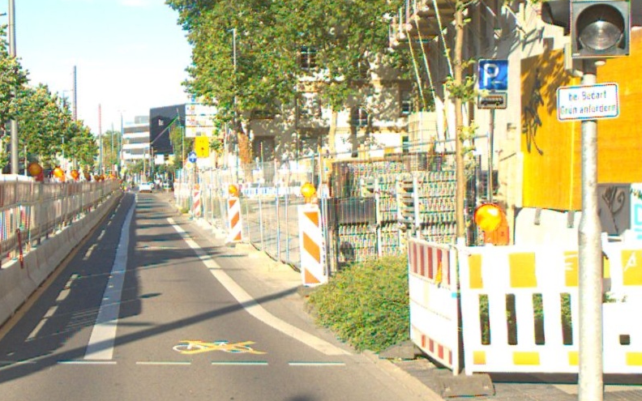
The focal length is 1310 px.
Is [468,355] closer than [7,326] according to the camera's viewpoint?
Yes

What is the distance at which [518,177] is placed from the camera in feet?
61.9

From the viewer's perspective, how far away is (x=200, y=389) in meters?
10.1

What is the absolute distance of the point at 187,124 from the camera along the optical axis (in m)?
68.4

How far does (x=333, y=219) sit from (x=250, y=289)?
2524 mm

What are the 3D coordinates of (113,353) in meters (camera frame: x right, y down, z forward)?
(-1.93, 1.36, 12.05)

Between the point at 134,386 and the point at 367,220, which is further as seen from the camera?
the point at 367,220

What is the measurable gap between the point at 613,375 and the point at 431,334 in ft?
5.47

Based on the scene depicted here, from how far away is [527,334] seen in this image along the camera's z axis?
12.1 m

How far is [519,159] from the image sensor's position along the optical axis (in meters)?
18.9

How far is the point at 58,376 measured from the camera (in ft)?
34.6

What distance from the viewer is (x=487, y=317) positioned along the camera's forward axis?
12202 mm

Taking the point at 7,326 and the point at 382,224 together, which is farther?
the point at 382,224

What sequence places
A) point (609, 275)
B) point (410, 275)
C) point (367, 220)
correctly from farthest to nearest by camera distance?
point (367, 220)
point (410, 275)
point (609, 275)

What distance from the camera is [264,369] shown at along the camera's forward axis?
36.7ft

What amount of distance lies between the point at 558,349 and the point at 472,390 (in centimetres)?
71

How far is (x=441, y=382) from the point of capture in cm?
1024

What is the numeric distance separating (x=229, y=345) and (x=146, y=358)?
1.27 m

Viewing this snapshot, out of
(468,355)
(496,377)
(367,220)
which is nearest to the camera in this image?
(496,377)

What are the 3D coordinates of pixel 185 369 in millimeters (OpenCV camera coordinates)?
(-1150, 1372, 11057)

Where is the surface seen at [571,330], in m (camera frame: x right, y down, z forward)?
(2.26, 1.12, 12.19)

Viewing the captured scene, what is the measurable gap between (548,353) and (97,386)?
341cm

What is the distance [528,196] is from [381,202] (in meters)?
4.06
